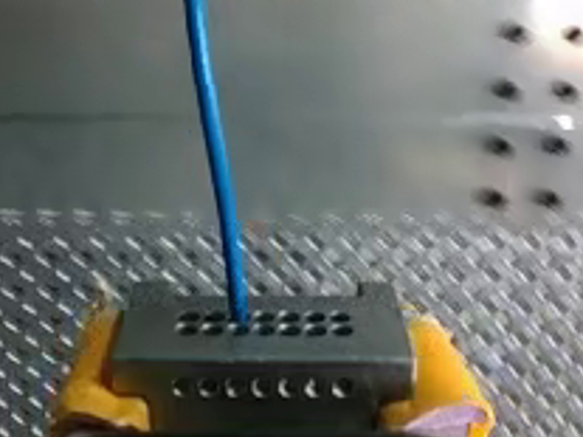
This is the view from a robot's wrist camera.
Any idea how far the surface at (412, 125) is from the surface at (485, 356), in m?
0.145 m
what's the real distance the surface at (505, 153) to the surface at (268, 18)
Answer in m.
0.146 m
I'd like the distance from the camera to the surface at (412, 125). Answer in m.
0.456 m
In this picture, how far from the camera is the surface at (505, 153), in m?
0.463 m
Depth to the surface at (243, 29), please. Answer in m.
0.438 m
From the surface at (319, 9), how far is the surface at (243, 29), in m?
0.040 m
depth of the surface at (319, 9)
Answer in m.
0.437 m
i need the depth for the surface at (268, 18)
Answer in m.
0.437 m
